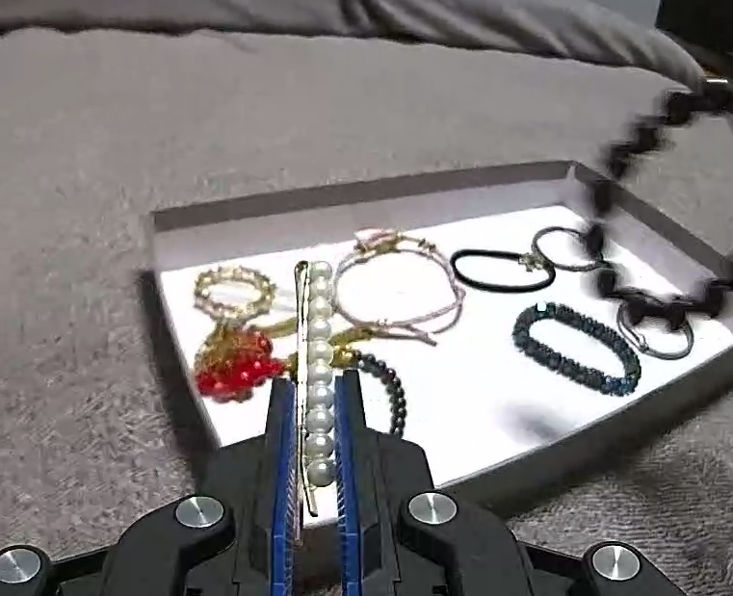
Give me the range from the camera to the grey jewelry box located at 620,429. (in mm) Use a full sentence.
Relative to the camera, the grey jewelry box located at 620,429 sits at a depth of 209 mm.
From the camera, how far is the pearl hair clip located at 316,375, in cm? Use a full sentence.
Looking through the camera, the pearl hair clip located at 316,375 is about 13.1 cm away.
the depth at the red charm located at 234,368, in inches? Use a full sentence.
The red charm located at 234,368 has a depth from the camera of 9.2 in.
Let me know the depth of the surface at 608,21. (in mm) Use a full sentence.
The surface at 608,21 has a depth from the camera of 908 mm.
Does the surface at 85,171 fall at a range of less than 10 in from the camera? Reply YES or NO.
NO
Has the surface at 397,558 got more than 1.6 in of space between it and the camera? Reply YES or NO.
YES
